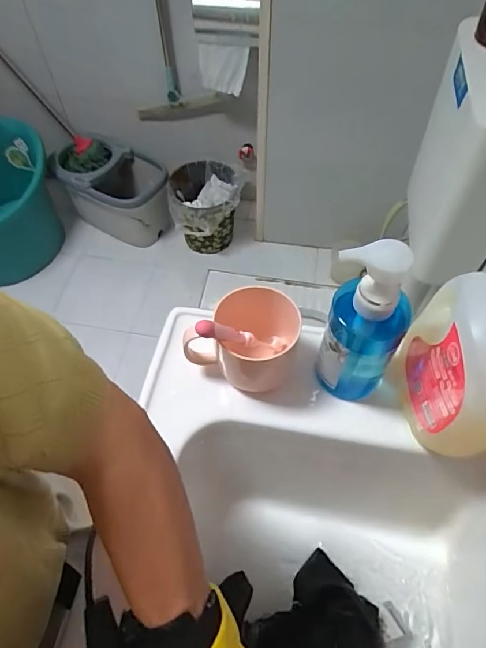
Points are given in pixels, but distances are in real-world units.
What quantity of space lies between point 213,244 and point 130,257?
17.01 inches

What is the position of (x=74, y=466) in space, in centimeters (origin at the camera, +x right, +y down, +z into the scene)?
(-10.2, 8.6, 26.2)

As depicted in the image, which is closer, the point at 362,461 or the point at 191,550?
the point at 191,550

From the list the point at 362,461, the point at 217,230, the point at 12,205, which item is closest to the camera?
the point at 362,461

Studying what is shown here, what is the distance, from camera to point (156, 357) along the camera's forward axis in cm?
53.3

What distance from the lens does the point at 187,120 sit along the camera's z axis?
5.799ft

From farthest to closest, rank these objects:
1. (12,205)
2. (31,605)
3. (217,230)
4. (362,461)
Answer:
(12,205) > (217,230) > (362,461) > (31,605)

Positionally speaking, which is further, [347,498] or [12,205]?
[12,205]

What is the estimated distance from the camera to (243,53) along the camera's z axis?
1.407 metres

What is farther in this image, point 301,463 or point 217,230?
point 217,230

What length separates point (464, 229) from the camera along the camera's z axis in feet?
2.682

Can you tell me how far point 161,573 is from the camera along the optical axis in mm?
282

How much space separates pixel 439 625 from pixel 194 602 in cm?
33.5

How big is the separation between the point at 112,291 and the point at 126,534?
6.026ft

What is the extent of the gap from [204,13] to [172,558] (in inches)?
60.31

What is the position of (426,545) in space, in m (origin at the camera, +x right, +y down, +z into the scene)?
(0.209, 0.252, 0.492)

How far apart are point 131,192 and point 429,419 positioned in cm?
162.0

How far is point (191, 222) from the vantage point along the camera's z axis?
1.624 metres

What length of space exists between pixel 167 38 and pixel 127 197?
2.080ft

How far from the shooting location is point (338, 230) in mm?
1704

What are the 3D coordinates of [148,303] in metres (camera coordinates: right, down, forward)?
(-0.437, -0.095, 2.004)

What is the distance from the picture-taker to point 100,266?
1949 mm

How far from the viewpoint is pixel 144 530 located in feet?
0.915
